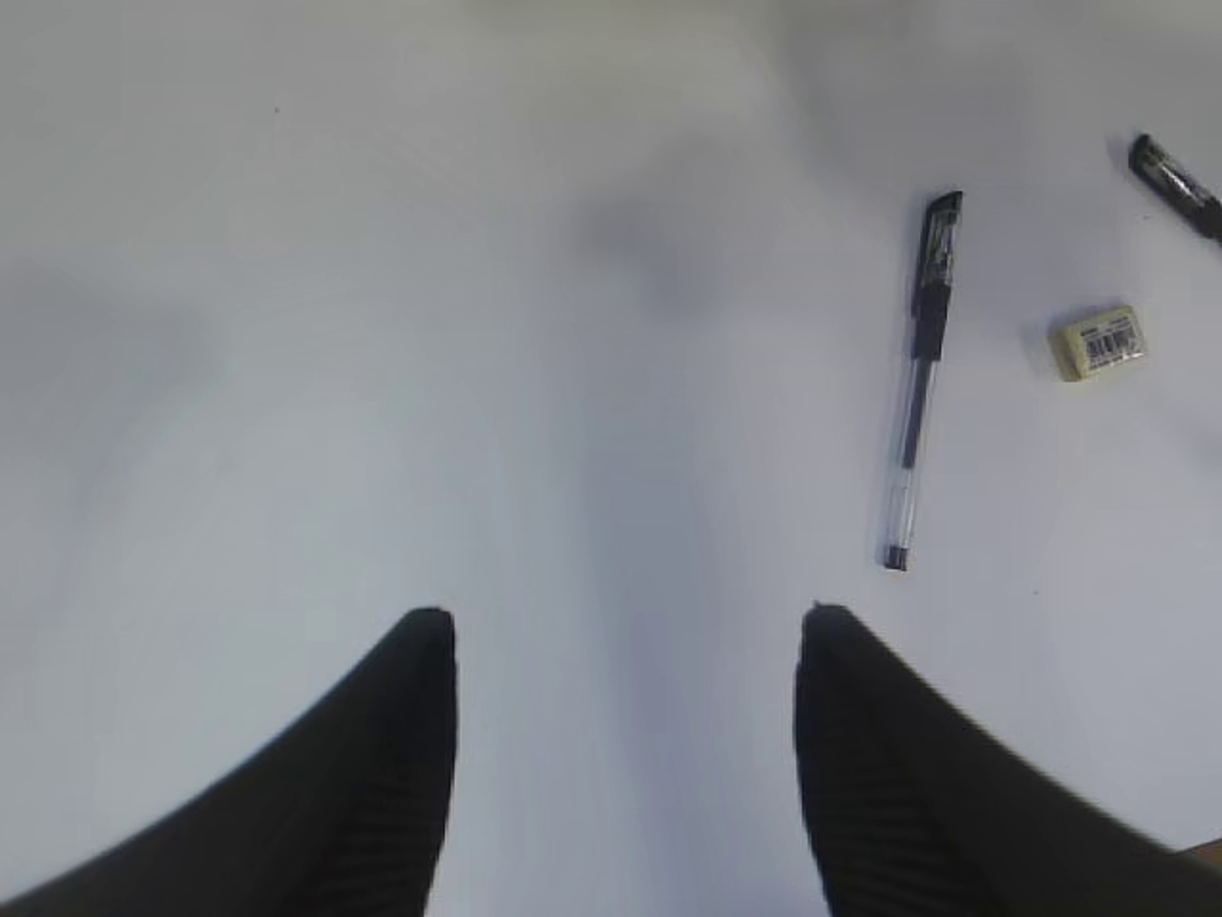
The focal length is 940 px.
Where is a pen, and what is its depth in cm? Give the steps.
Position in the image: (930, 297)
Edges: (893, 567), (946, 195)
Size in pixels = sqrt((946 - 893)^2 + (567 - 195)^2) = 376 px
Real size ≈ 14.9 cm
Distance = focal length * real size / size in pixels = 940 * 14.9 / 376 = 37.2 cm
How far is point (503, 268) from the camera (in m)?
0.353
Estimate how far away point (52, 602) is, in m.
0.322
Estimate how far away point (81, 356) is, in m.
0.328
